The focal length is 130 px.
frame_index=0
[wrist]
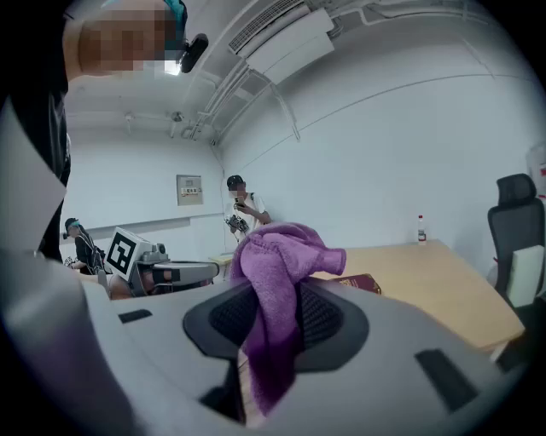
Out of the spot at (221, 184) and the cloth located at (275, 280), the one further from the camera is the spot at (221, 184).
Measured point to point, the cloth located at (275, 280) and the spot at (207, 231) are 2.48 meters apart.
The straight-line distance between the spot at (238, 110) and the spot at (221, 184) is 1.50 meters.
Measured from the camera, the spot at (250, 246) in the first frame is 0.10 meters away.
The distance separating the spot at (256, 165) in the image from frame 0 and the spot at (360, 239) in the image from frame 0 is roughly 1.71 meters.
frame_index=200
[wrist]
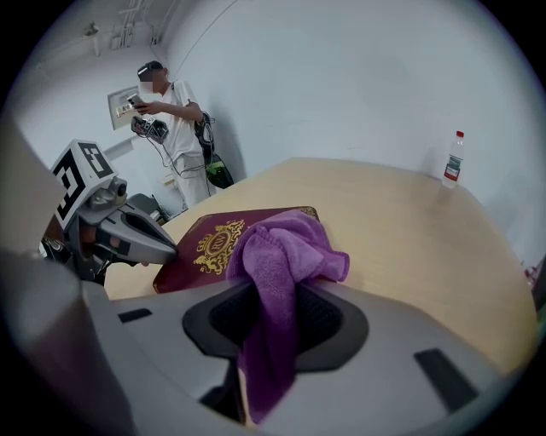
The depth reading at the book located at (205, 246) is 0.17 meters.
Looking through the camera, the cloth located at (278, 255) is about 0.09 meters away.
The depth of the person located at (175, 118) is 0.62 meters.
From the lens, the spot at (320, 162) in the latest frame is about 0.62 meters away.
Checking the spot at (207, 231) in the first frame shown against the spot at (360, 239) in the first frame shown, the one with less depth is the spot at (360, 239) in the first frame shown.
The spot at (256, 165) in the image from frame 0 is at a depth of 1.92 meters.
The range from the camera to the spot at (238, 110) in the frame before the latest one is 1.92 meters.
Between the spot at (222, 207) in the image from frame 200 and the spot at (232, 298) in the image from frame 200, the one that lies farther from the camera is the spot at (222, 207) in the image from frame 200.
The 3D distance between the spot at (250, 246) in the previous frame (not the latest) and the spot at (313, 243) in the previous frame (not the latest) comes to 0.05 meters.
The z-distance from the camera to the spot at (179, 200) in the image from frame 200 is 1.81 meters.
